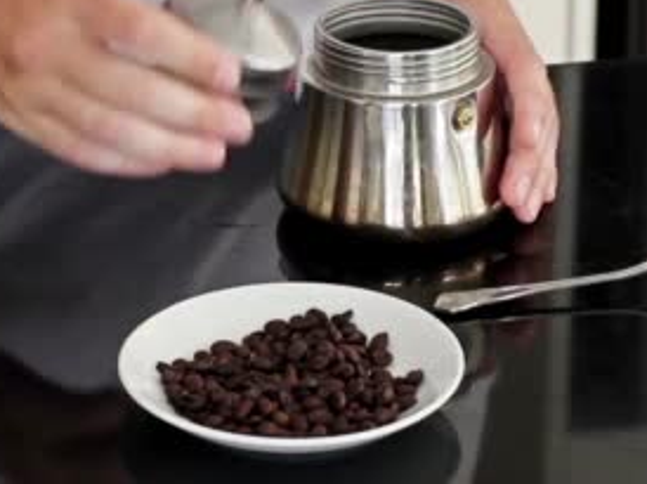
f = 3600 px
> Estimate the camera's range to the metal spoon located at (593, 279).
156.2 centimeters
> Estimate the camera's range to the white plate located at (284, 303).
152.9 centimeters
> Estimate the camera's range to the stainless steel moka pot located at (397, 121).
156.3 centimeters
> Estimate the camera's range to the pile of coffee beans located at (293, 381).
145.1 centimeters
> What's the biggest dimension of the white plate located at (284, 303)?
14.3 centimeters
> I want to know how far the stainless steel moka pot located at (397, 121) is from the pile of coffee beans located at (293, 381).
16.0 centimeters
